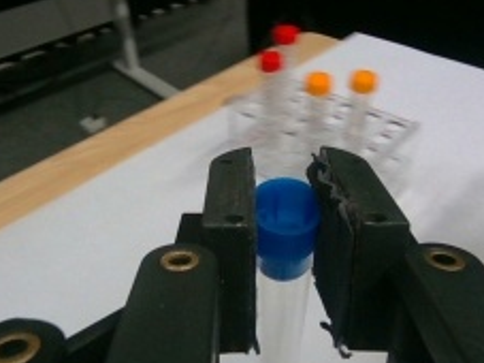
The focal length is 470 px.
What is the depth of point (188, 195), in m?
0.448
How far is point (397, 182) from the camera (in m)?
0.442
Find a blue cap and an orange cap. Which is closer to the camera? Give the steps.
Blue cap: pixel (286, 199), depth: about 9.7 cm
Orange cap: pixel (365, 82), depth: about 36.2 cm
Depths: 9.7 < 36.2
Closer: blue cap
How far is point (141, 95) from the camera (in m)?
1.858
